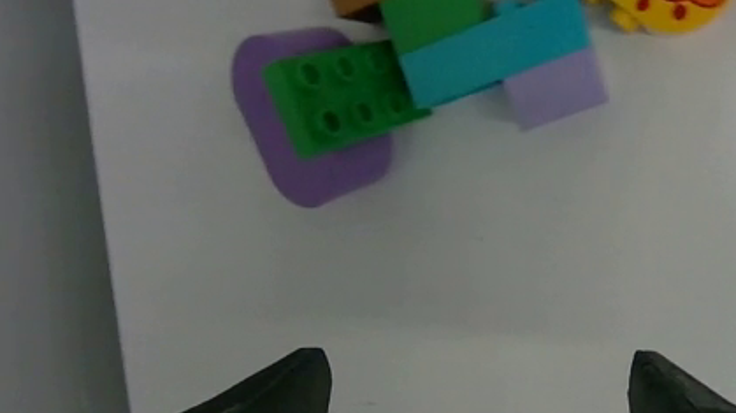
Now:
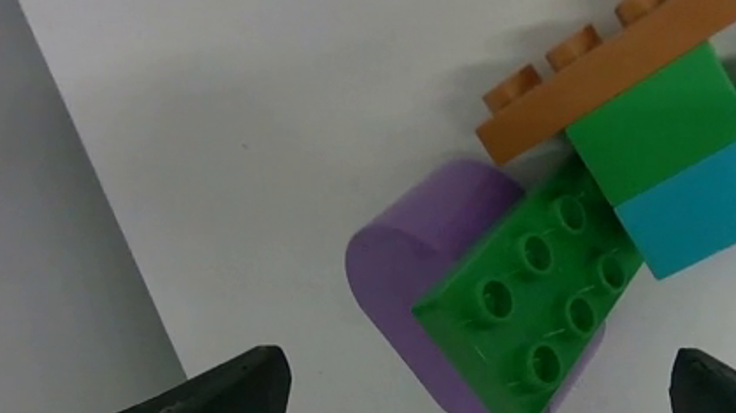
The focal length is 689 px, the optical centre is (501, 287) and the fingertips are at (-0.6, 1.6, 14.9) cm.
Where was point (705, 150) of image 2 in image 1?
[454, 29]
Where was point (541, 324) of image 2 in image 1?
[337, 104]
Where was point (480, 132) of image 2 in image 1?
out of view
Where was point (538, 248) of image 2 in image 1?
[347, 65]
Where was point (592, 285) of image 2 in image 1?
[379, 104]
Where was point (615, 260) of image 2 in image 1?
[397, 98]
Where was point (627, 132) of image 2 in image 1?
[413, 10]
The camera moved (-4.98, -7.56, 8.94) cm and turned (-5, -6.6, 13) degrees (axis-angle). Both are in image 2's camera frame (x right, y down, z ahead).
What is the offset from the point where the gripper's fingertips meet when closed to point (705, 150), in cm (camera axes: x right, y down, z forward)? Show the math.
Match in image 1: (454, 29)
Lens distortion: small
With the camera's turn undone = (454, 29) rotated by (5, 6.6, -13) degrees = (467, -31)
Disparity in x = 467 − 705 = -238 px
Pixels from centre = 467 − 501 = -34 px
Depth = (focal length × move right − pixels from centre × move ahead) ÷ disparity = (689 × (-4.98) − (-34) × 8.94) ÷ (-238) = (-3431.22 − (-303.96)) ÷ (-238) = -3127.26 ÷ (-238) = 13.1 cm
Right of the camera = (x − centre x) × depth ÷ focal length = (705 − 501) × 13.1 ÷ 689 = 3.9 cm
Down from the camera = (y − centre y) × depth ÷ focal length = (150 − 287) × 13.1 ÷ 689 = -2.6 cm
From the fingertips = (right, down, depth) − fingertips = (3.9, -2.6, 13.1) − (-0.6, 1.6, 14.9) = (4.5, -4.2, -1.8) cm
Between the fingers? no
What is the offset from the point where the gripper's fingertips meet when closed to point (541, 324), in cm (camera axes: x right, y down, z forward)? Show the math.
Match in image 1: (337, 104)
Lens distortion: small
With the camera's turn undone = (337, 104) rotated by (5, 6.6, -13) degrees = (372, 77)
Disparity in y = 77 − 324 = -247 px
Pixels from centre = 77 − 287 = -210 px
Depth = (focal length × move down − pixels from centre × move ahead) ÷ disparity = (689 × (-7.56) − (-210) × 8.94) ÷ (-247) = (-5208.84 − (-1877.4)) ÷ (-247) = -3331.44 ÷ (-247) = 13.5 cm
Right of the camera = (x − centre x) × depth ÷ focal length = (541 − 501) × 13.5 ÷ 689 = 0.8 cm
Down from the camera = (y − centre y) × depth ÷ focal length = (324 − 287) × 13.5 ÷ 689 = 0.7 cm
From the fingertips = (right, down, depth) − fingertips = (0.8, 0.7, 13.5) − (-0.6, 1.6, 14.9) = (1.4, -0.9, -1.4) cm
Between the fingers? maybe
